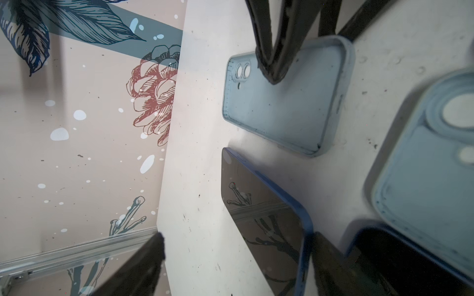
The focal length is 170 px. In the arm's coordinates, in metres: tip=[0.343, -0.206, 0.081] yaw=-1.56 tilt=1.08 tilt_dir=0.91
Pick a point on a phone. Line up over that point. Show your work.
Phone: pixel (262, 213)
Going straight down, the gripper lands at: (290, 222)
Gap right in the picture ≈ -0.035 m
Gap up in the picture ≈ -0.002 m
Picture right, in the arm's axes = (cos(yaw), sin(yaw)) = (cos(-1.56), sin(-1.56)) = (0.011, -1.000)
Picture up, in the arm's axes = (-sin(yaw), cos(yaw)) = (1.000, 0.011)
Move = gap right × picture right + gap up × picture up = -0.035 × (0.011, -1.000) + (-0.002) × (1.000, 0.011) = (-0.002, 0.035) m
Target = tip + move = (0.343, -0.206) + (-0.002, 0.035) = (0.341, -0.171) m
Distance to move = √((-0.002)² + 0.035²) = 0.035 m
Lined up before the move (within 0.02 m)? 0.035 ≥ 0.02, so no
